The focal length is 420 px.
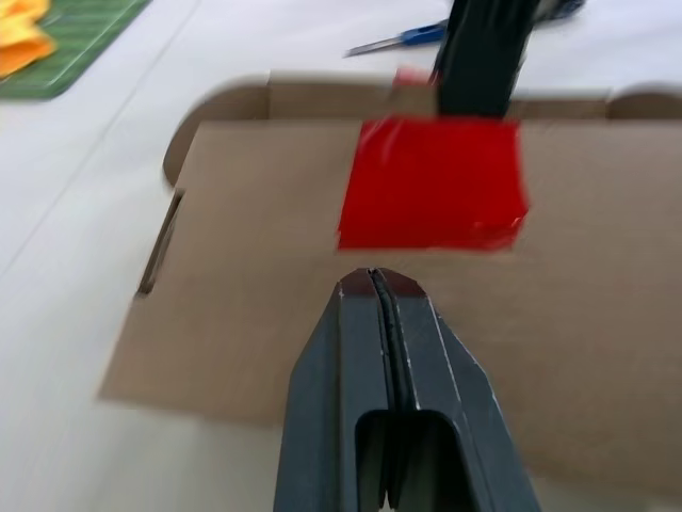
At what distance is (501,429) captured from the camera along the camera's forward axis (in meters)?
0.057

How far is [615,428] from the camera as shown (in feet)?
0.264

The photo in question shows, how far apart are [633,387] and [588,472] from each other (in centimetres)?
2.2

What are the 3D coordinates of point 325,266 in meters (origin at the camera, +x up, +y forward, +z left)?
(-0.002, 0.111, 0.004)

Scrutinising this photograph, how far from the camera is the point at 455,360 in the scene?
0.211 ft

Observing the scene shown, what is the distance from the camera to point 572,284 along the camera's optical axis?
0.100 metres

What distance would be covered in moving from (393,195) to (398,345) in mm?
63

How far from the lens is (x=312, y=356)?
2.61 inches

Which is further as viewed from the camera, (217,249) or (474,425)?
(217,249)

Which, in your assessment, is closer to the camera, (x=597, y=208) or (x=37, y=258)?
(x=597, y=208)

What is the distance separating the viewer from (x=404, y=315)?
70mm

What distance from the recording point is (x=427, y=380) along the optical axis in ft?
0.199

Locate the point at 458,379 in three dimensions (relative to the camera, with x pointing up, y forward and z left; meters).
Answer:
(-0.018, 0.062, -0.017)

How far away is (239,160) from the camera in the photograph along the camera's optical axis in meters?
0.139

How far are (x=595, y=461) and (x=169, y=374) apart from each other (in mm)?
90

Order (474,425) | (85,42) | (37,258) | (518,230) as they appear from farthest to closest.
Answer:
(85,42), (37,258), (518,230), (474,425)

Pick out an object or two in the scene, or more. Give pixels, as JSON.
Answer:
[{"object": "red tape", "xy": [432, 182]}]

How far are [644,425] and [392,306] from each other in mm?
56
